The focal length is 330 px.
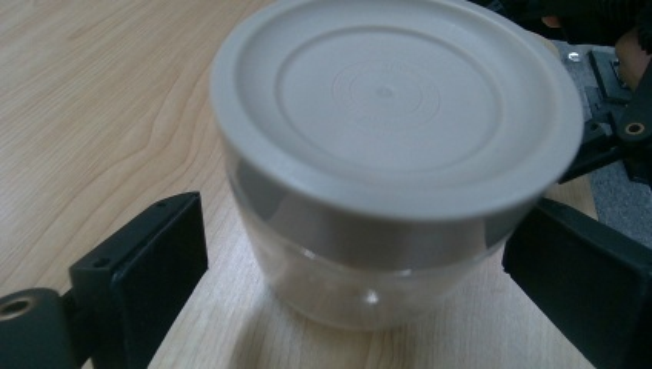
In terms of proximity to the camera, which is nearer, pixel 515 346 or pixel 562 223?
pixel 562 223

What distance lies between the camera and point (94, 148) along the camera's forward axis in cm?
17.3

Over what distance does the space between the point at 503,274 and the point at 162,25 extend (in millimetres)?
268

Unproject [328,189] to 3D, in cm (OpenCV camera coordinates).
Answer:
(0.0, 0.1, 5.7)

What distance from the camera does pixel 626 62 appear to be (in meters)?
0.141

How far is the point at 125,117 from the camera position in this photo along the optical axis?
0.610 ft

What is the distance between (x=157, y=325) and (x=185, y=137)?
0.127 meters

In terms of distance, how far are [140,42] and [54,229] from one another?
145mm

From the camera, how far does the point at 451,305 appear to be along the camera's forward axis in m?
0.129

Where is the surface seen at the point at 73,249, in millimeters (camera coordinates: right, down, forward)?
(-107, 28, 140)

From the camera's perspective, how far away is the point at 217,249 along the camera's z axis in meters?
0.141

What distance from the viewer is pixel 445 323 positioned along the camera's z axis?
0.411 feet

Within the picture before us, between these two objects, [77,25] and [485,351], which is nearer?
[485,351]

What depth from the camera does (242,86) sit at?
7.0 centimetres

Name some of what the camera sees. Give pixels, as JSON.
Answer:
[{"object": "flat grey lid", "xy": [392, 99]}]

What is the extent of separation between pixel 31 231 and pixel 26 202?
1.8 centimetres

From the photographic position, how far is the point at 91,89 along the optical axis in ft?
0.653

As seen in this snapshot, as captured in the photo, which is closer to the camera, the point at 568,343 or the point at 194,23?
the point at 568,343
